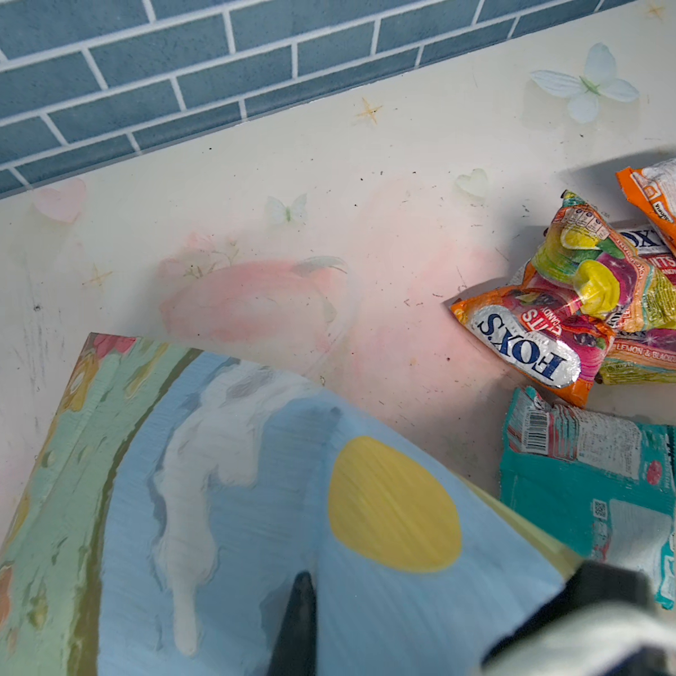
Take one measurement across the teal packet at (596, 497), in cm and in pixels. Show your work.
Real size ≈ 13.4 cm
Endpoints: (501, 472), (673, 518)
Size in pixels = √((673 − 501)² + (518 − 472)²) = 178 px
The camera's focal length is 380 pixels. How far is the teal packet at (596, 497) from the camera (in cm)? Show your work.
Depth = focal length × real size / size in pixels = 380 × 13.4 / 178 = 28.6 cm
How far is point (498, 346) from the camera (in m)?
0.324
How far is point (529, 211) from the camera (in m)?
0.388
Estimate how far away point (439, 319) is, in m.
0.359
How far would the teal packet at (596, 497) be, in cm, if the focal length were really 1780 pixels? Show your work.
Depth = focal length × real size / size in pixels = 1780 × 13.4 / 178 = 134.0 cm
